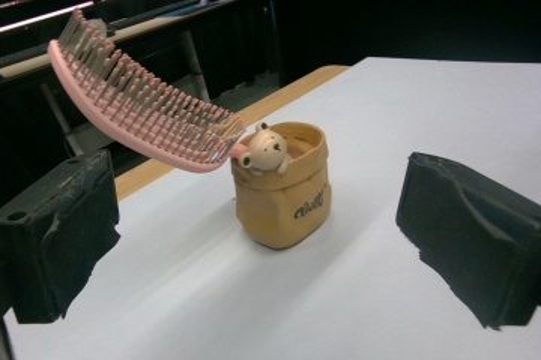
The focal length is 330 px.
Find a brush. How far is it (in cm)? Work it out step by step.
Position in the image: (184, 131)
Edges: (49, 43), (224, 160)
Apparent size = sqrt((224 - 49)^2 + (160 - 43)^2) = 211 px
Physical size ≈ 11.3 cm
Distance = focal length * physical size / apparent size = 330 * 11.3 / 211 = 17.7 cm
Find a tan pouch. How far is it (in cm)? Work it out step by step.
Position in the image: (284, 201)
Edges: (236, 190), (326, 180)
Apparent size = sqrt((326 - 236)^2 + (190 - 180)^2) = 91 px
Physical size ≈ 7.2 cm
Distance = focal length * physical size / apparent size = 330 * 7.2 / 91 = 26.1 cm
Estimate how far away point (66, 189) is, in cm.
7.6
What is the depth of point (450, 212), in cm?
7.8
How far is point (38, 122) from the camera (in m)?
1.45
